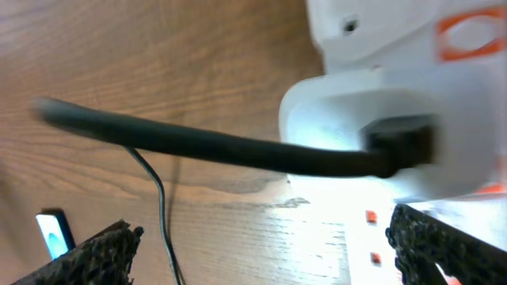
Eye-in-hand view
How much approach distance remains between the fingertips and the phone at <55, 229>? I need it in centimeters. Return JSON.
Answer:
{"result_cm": 19.7}
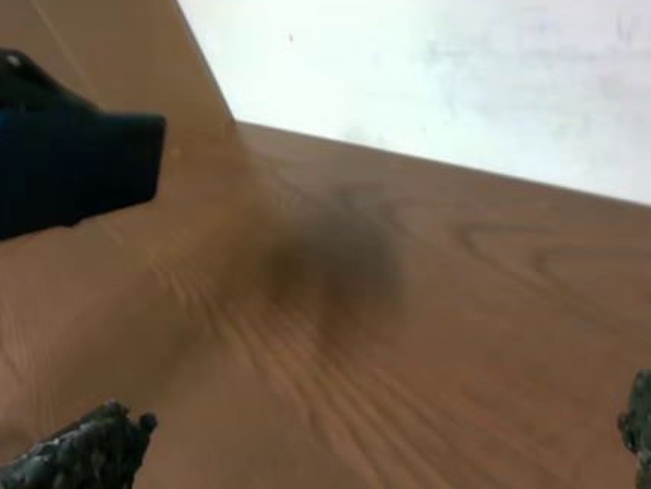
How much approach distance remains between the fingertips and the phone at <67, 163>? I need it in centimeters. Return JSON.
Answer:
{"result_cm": 23.4}
